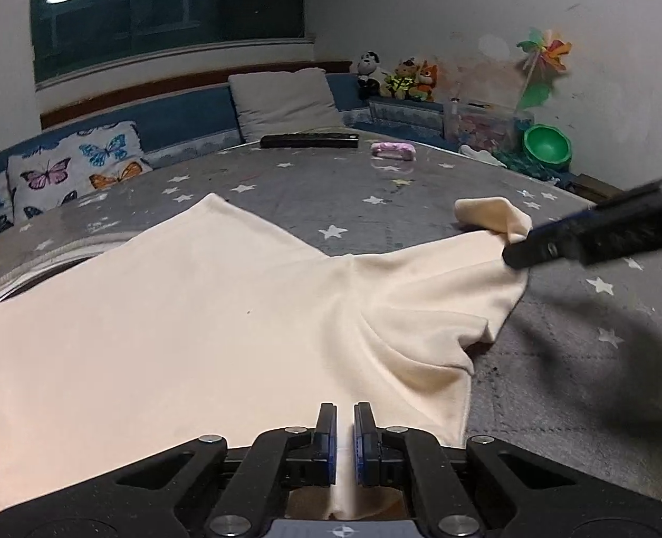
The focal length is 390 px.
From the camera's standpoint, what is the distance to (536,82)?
1.618 m

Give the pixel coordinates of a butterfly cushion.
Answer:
(74, 169)

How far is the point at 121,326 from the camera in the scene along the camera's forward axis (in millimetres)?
233

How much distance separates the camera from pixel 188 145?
1774 mm

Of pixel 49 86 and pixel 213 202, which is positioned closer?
pixel 213 202

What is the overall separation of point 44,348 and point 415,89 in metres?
2.396

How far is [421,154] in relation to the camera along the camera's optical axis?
1.929 ft

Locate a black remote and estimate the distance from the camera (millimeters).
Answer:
(309, 140), 622 millimeters

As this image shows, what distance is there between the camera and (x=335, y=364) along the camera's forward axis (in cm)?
18.6

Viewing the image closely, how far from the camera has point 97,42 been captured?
1.853 m

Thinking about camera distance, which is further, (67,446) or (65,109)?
(65,109)

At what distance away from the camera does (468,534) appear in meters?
0.051

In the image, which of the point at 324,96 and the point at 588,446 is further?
the point at 324,96

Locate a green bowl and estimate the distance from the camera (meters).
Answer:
(547, 147), 1.669 meters

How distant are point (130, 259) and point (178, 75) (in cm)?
235.3

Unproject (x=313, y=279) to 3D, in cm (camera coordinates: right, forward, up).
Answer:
(-1.1, 25.1, -0.7)

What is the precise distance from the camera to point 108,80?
72.94 inches

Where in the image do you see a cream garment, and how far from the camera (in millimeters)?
(184, 317), 239 millimeters

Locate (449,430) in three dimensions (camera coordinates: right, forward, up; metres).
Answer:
(0.051, 0.154, -0.069)

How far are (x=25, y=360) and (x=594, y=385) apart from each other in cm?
36.1

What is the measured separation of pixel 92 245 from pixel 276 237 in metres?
0.205

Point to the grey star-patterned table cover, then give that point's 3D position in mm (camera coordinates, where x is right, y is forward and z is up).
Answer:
(343,195), at (13, 421, 79)
